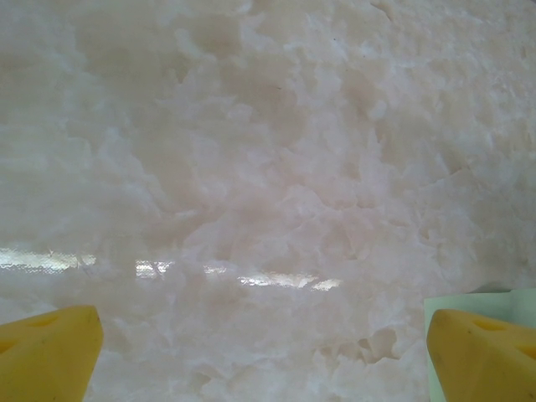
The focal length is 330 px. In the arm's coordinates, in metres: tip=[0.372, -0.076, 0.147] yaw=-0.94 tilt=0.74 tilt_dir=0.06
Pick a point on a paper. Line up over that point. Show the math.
Paper: pixel (487, 306)
Going straight down, the gripper lands at: (171, 283)
Error right in the image ~ 0.312 m
Error up in the image ~ -0.031 m
Image right, in the arm's axes = (cos(yaw), sin(yaw)) = (cos(-0.94), sin(-0.94)) = (0.590, -0.808)
Image up, in the arm's axes = (-sin(yaw), cos(yaw)) = (0.808, 0.590)
Move = error right * image right + error up * image up = 0.312 * (0.590, -0.808) + (-0.031) * (0.808, 0.590) = (0.159, -0.270) m
Target = tip + move = (0.372, -0.076) + (0.159, -0.270) = (0.531, -0.346) m
Length of the move = sqrt(0.159**2 + (-0.270)**2) = 0.313 m
Lined up already (within 0.02 m)? 0.313 >= 0.02, so no
